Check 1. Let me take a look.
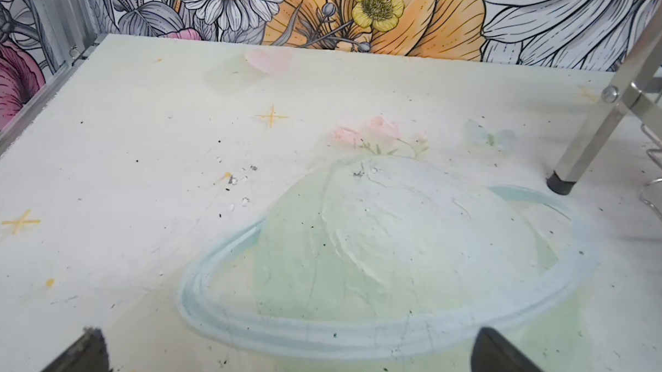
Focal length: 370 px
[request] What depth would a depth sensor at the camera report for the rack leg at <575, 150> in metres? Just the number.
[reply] 0.264
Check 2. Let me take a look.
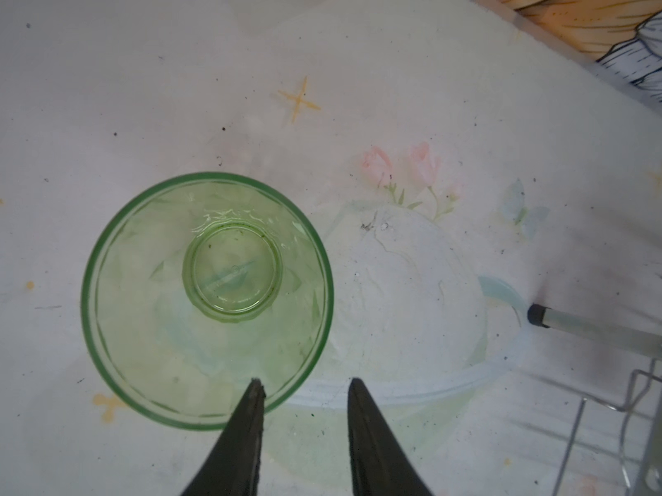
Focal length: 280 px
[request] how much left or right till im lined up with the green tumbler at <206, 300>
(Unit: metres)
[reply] 0.063 to the left
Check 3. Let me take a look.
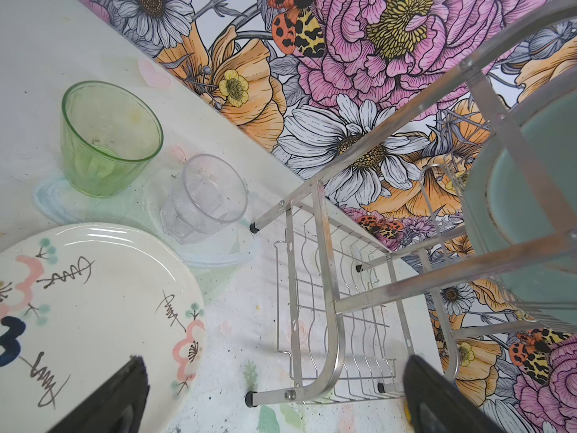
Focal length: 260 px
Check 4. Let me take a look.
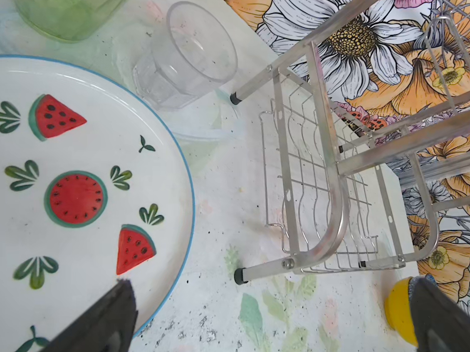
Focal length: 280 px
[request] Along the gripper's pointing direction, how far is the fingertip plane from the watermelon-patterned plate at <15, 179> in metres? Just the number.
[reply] 0.098
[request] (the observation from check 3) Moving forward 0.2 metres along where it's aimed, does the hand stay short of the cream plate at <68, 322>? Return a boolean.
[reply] False
